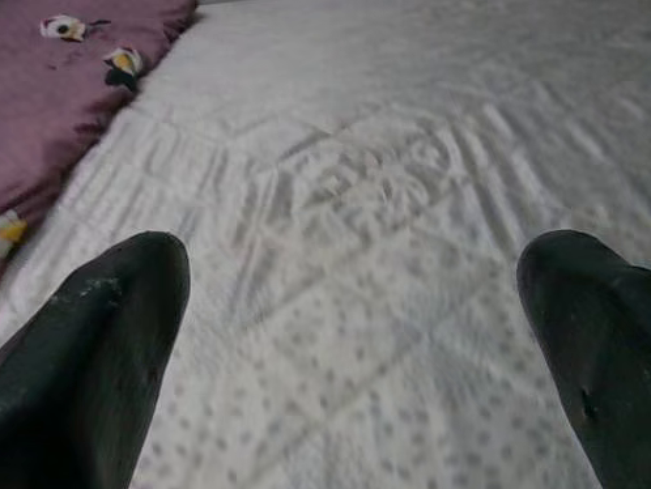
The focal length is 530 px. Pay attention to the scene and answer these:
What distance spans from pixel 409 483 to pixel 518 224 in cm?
24.8

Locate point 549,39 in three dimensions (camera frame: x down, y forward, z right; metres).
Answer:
(-0.315, 0.801, 0.345)

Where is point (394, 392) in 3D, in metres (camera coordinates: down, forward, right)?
(0.091, 0.327, 0.042)

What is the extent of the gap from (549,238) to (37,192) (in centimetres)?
57.4

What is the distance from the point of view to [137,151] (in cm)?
64.7

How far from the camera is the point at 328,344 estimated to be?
0.36 metres

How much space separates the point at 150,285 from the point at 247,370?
0.932 feet

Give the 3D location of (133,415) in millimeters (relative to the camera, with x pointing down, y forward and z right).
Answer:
(25, 77, -28)

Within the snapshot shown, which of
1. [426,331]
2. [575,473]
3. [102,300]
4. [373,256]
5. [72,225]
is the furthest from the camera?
[72,225]

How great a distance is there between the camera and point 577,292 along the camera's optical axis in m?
0.08

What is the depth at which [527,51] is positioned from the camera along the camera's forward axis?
771 mm

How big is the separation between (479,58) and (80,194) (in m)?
0.57

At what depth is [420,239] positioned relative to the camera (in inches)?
17.50

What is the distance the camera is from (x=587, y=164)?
0.51 metres

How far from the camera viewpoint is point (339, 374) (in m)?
0.34

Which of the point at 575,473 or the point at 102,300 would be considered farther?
the point at 575,473

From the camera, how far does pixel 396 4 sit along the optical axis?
1.05m

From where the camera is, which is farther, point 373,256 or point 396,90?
point 396,90

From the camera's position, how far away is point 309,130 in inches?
25.09

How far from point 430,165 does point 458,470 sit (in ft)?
1.07

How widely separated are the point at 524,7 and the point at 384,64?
0.36 metres

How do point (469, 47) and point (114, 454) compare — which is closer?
point (114, 454)

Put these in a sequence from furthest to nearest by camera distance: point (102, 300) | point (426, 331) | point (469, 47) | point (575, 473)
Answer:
point (469, 47) → point (426, 331) → point (575, 473) → point (102, 300)
